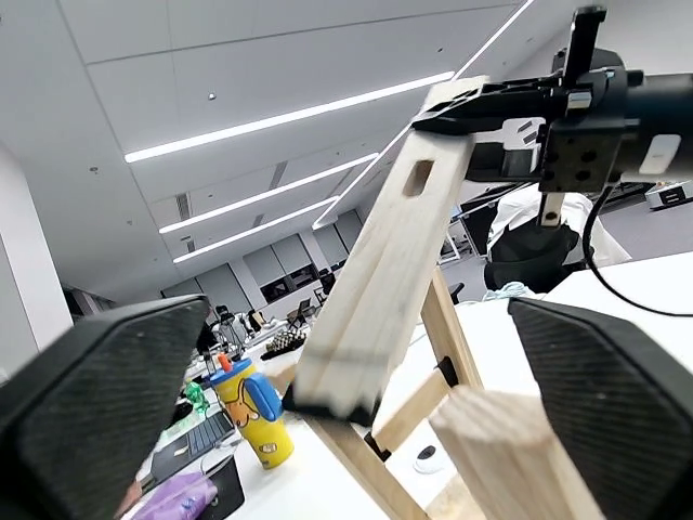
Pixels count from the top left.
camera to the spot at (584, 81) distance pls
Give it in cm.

15.0 centimetres

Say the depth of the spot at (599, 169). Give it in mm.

155 millimetres

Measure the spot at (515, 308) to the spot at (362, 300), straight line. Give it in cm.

6.3 centimetres

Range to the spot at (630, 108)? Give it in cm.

14.2 centimetres

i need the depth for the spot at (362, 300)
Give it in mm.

138 millimetres

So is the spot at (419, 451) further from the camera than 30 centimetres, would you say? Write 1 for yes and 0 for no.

1

